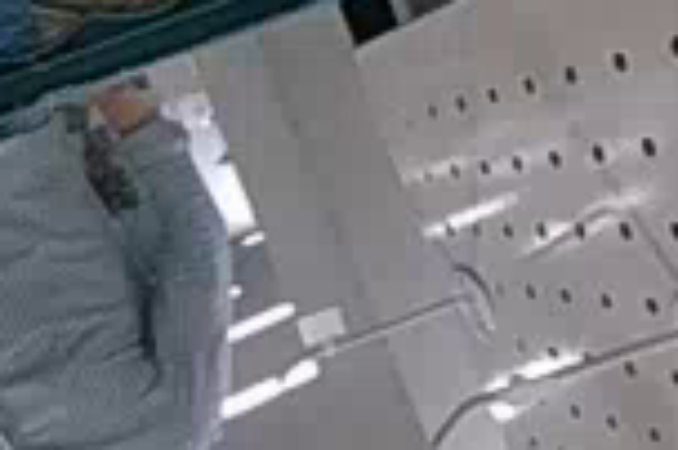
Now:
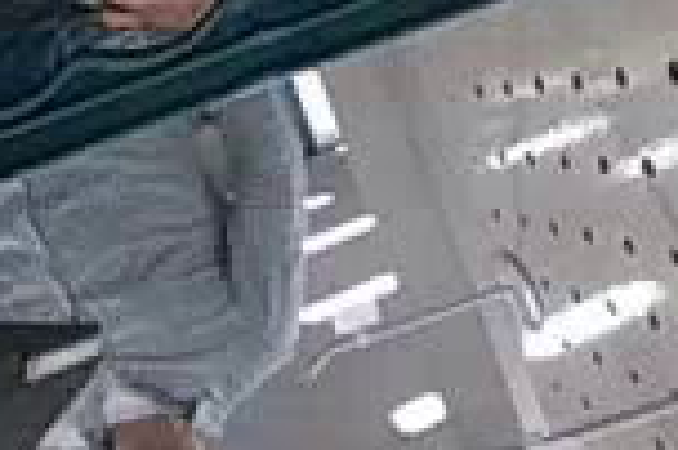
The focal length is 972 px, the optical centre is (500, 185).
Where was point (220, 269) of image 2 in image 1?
[144, 349]
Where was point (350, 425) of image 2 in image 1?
out of view
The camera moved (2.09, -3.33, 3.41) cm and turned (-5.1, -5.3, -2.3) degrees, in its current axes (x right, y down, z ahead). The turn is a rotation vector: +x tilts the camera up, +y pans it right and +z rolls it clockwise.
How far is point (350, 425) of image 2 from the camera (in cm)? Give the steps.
Same point in image 1: out of view, so can't triangulate
Depth by eye ~ 343.7 cm
